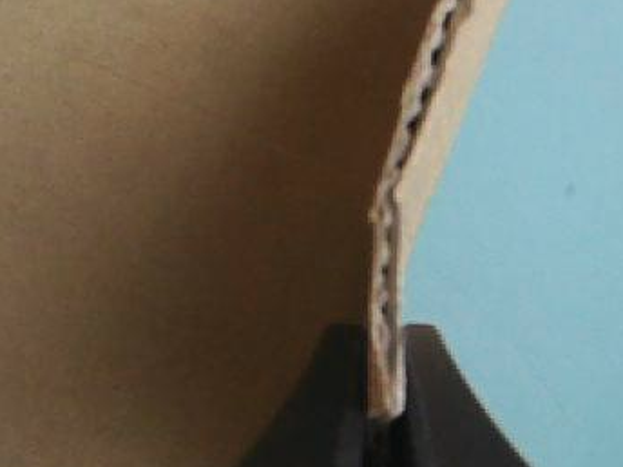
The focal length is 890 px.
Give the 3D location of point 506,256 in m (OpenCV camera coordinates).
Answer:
(0.057, 0.007, 0.261)

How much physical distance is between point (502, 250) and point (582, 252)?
0.031 metres

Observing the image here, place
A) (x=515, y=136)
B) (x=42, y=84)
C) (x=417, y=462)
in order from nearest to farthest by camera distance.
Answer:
(x=417, y=462) → (x=42, y=84) → (x=515, y=136)

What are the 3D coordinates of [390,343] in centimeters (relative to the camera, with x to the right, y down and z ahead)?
(0.9, 1.3, 10.8)

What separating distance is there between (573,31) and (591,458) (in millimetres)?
134

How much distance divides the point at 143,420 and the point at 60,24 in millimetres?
92

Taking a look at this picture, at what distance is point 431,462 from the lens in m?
0.086

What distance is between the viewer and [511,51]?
255 mm

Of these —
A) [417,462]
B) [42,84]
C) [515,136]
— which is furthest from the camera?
[515,136]

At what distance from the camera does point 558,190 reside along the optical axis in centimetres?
26.8

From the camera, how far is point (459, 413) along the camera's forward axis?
95 mm

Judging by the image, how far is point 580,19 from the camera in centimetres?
26.5

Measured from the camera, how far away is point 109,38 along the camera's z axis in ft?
0.672

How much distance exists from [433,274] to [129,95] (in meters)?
0.098

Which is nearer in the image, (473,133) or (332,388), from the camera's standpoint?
(332,388)

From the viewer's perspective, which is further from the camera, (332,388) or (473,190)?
(473,190)

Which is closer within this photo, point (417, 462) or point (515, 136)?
point (417, 462)

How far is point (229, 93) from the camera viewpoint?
0.702 feet

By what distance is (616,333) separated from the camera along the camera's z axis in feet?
0.932

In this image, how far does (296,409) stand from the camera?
97 millimetres

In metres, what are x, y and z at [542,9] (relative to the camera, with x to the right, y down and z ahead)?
(0.069, -0.067, 0.259)
